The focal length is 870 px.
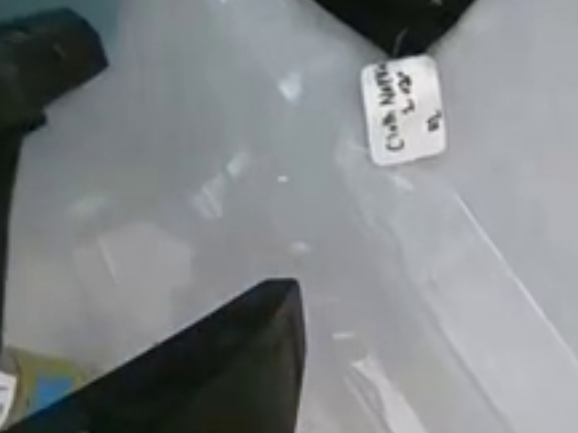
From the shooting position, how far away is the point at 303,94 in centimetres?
42.0

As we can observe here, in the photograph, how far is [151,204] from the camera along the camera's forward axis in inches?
16.82

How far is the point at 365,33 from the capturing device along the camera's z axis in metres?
0.410

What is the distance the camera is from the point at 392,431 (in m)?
0.355

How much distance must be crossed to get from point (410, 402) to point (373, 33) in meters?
0.170

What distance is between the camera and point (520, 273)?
357 millimetres

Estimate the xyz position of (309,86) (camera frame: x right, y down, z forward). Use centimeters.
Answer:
(1.1, -6.2, 42.0)

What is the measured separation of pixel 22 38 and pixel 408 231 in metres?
0.189

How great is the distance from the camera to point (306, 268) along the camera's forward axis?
0.391 metres

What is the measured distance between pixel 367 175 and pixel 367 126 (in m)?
0.023

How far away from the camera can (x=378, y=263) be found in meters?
0.380

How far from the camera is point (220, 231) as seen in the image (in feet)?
1.348

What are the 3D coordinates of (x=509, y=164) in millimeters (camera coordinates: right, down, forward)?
(97, -23, 374)

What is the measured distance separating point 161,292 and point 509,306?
155 millimetres

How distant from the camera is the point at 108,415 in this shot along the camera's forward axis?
75mm

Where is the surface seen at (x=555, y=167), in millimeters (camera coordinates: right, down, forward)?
(116, -21, 367)
